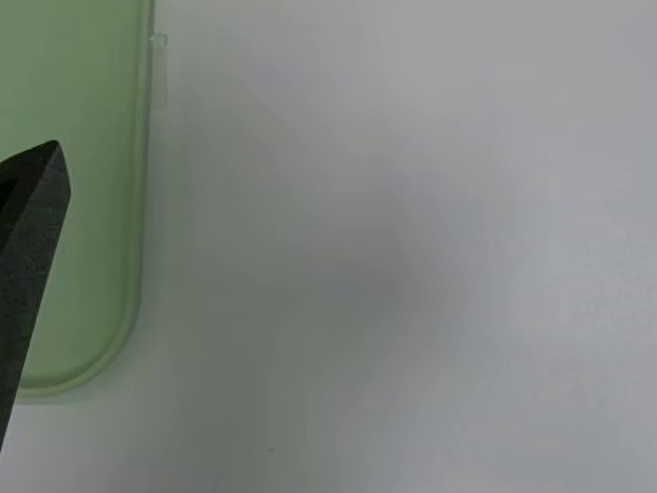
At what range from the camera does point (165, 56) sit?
33.8 cm

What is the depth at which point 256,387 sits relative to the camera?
0.310m

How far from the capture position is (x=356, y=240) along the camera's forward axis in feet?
1.033

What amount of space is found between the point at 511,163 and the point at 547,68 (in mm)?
39

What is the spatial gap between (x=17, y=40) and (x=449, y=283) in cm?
19.9

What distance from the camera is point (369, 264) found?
0.313m

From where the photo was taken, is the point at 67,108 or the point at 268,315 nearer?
the point at 268,315

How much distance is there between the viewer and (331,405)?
1.002ft

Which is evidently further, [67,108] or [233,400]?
[67,108]

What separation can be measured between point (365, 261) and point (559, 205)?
0.072 metres

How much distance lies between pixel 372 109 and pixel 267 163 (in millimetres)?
44

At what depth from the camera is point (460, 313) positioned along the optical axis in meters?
0.305

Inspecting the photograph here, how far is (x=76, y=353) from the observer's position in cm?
31.9

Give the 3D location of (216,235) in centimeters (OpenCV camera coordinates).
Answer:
(-4.2, -0.4, 32.2)

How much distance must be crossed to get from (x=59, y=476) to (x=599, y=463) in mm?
188

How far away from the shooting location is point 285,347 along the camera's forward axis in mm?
311

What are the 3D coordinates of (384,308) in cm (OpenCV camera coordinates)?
(2.0, 2.2, 30.9)

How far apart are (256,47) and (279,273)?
90 millimetres

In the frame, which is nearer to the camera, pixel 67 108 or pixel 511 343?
pixel 511 343

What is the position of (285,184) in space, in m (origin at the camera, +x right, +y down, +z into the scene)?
(-0.016, -0.023, 0.322)

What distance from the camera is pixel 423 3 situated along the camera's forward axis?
0.329 meters

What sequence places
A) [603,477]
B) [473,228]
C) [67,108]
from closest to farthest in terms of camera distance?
[603,477], [473,228], [67,108]

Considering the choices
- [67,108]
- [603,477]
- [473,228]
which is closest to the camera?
[603,477]
